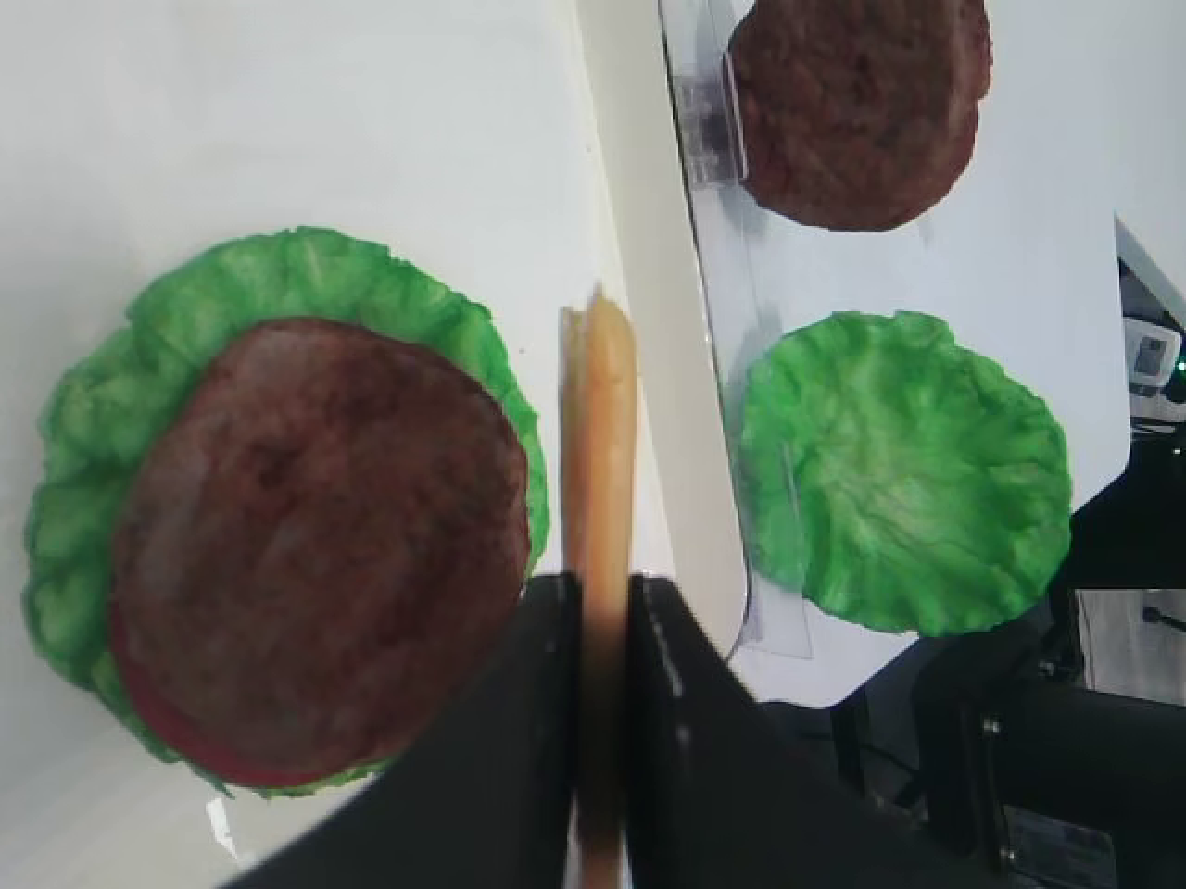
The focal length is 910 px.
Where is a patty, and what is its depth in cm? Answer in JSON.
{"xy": [319, 547], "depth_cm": 17.7}
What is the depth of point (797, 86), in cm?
29.7
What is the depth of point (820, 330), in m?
0.317
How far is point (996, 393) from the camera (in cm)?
28.4
